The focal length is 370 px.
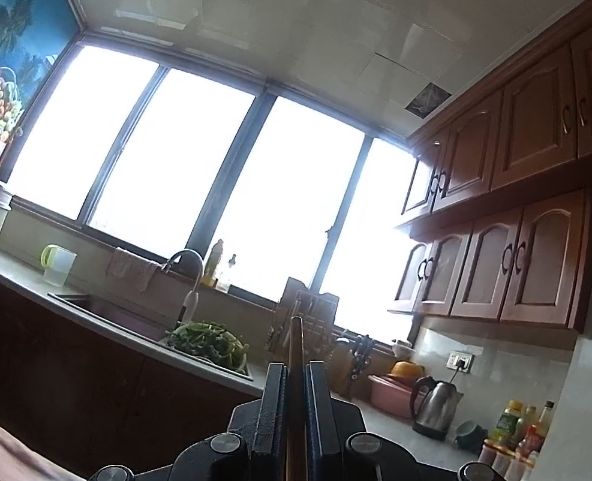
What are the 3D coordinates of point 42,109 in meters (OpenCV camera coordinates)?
(-1.571, -0.869, 1.822)

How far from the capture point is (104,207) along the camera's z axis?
1.866 m

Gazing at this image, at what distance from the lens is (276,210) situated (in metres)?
2.047

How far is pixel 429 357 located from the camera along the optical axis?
1802 millimetres

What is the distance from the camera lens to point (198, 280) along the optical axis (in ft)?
5.134

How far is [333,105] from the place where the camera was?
2.153 meters

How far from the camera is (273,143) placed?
2113 mm

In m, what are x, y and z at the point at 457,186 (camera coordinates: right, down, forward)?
(0.671, -0.238, 1.437)

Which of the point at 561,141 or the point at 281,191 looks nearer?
the point at 561,141

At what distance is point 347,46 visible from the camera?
160.8 cm

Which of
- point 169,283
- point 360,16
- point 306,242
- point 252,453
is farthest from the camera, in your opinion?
point 306,242

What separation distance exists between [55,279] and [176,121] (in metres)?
1.135

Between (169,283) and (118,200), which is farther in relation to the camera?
(118,200)

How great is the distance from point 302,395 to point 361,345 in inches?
62.26

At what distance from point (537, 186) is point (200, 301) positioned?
145.7cm

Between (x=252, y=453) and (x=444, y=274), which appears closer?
(x=252, y=453)

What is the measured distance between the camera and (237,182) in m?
2.033

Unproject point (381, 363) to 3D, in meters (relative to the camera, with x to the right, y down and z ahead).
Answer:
(0.423, 0.598, 1.725)

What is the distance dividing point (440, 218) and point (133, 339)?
1.342m

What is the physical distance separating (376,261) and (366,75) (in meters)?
1.039

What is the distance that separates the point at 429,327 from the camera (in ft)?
6.384

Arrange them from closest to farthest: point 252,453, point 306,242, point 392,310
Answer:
point 252,453 → point 392,310 → point 306,242

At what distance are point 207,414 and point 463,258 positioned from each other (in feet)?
3.701
